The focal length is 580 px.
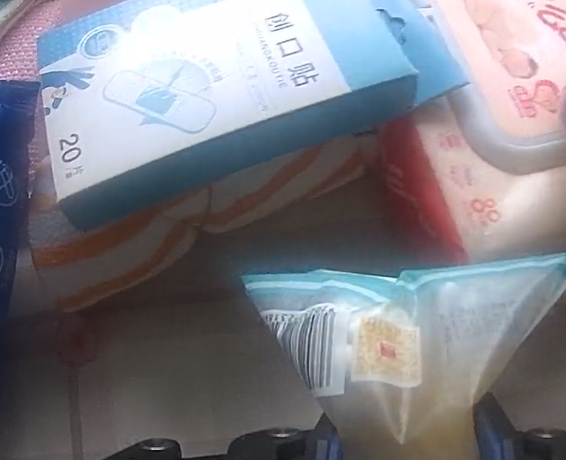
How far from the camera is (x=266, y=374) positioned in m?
0.261

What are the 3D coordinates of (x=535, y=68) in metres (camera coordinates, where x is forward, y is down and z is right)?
(0.237, -0.076, 0.111)

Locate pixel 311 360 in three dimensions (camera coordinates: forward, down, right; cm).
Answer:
(11.6, 2.7, 0.5)

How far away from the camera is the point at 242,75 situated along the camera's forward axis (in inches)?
8.57

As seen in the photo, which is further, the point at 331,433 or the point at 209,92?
the point at 209,92

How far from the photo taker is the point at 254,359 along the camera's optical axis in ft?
0.868

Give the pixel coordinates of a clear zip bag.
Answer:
(406,333)

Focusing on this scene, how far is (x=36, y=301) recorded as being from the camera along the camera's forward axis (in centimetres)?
27.9

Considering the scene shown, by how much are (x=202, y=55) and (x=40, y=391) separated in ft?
0.579

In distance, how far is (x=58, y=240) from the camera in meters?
0.240

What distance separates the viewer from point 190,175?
0.221 metres

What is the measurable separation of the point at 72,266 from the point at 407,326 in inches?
6.97

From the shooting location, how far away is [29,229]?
0.796 ft

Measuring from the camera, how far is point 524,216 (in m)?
0.223

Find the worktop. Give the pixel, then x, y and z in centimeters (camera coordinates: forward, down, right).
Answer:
(137, 387), at (26.3, 7.2, -7.2)

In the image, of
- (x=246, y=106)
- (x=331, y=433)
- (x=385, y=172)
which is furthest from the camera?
(x=385, y=172)

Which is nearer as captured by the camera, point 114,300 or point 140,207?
point 140,207

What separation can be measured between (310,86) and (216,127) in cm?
3.8

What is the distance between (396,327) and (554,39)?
19.7cm
